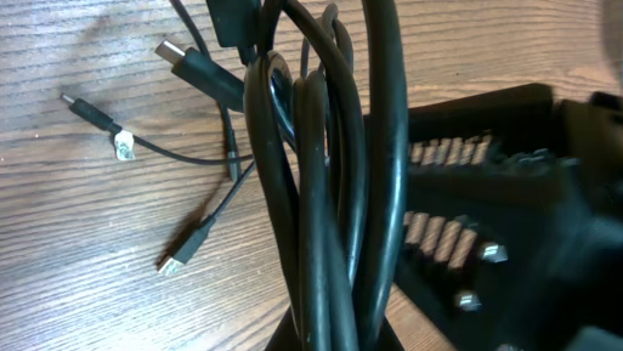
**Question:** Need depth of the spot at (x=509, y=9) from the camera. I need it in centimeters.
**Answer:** 47

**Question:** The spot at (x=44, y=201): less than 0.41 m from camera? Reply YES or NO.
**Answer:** YES

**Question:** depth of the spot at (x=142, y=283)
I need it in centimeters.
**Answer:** 27

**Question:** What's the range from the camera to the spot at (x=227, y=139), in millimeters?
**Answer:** 290

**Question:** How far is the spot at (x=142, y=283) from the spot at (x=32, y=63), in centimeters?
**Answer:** 15

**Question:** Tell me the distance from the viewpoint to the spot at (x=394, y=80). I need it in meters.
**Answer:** 0.07

